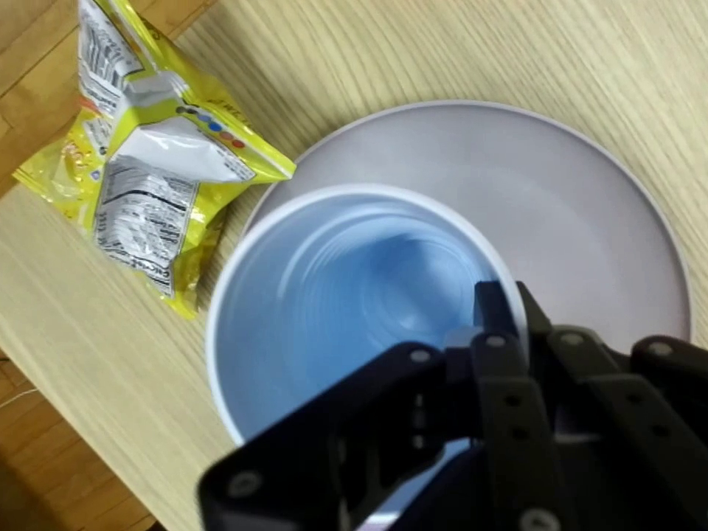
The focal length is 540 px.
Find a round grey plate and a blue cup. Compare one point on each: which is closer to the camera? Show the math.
Round grey plate: at (562, 209), depth ≈ 29.8 cm
Blue cup: at (355, 270), depth ≈ 24.0 cm
Comparison: 24.0 < 29.8
Closer: blue cup
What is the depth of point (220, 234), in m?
0.317
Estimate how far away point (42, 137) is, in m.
1.095
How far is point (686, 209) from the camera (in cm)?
29.7
